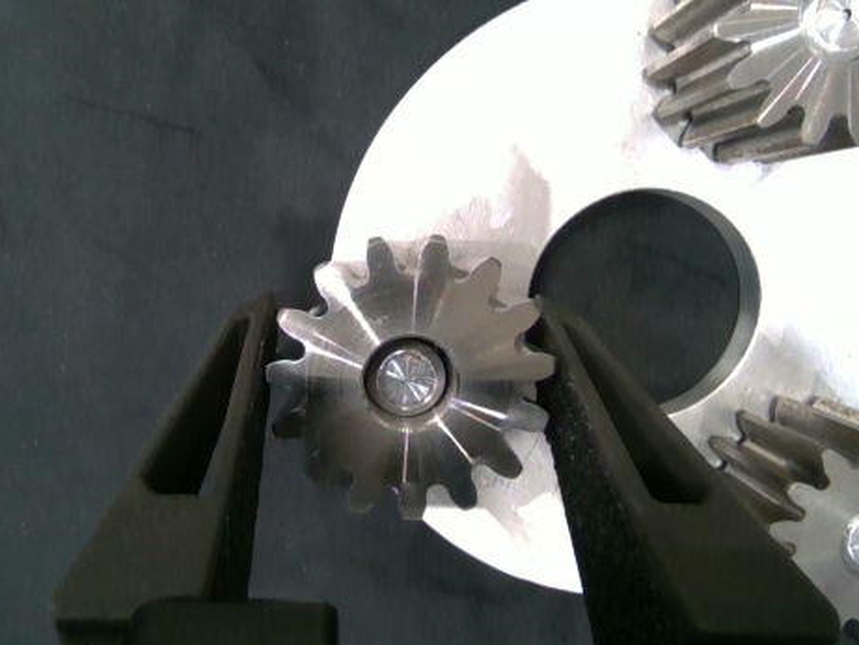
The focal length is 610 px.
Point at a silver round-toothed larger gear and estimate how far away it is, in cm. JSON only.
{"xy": [412, 379], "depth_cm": 10.7}
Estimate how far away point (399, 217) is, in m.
0.13
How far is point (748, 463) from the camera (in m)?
0.13
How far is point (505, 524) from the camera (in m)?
0.15
